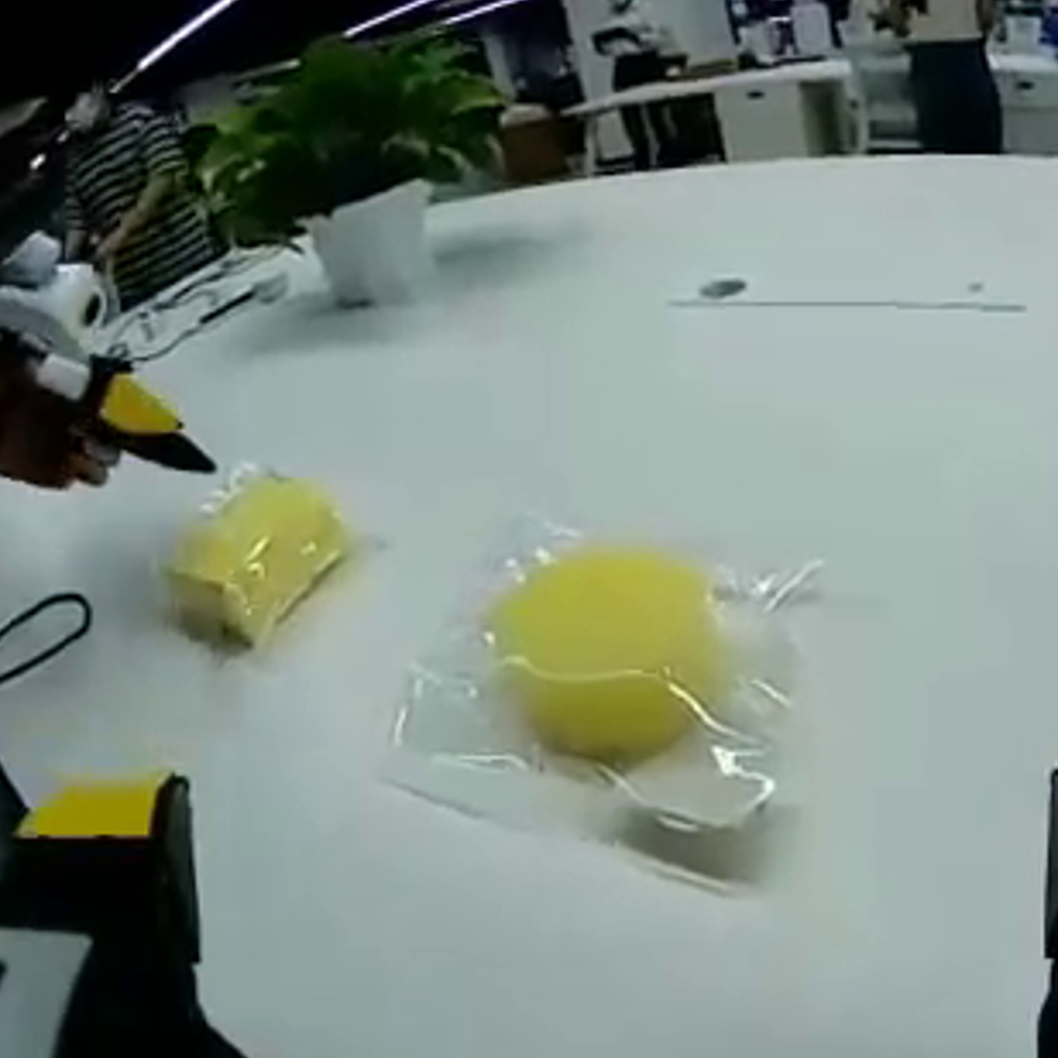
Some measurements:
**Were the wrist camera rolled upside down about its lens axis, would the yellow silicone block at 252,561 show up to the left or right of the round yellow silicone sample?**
right

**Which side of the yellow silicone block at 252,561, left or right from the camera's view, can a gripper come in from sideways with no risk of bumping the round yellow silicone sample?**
left

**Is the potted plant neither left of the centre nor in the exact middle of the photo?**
no

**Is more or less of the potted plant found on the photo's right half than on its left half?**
less

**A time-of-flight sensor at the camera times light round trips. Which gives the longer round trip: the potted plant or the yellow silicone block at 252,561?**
the potted plant

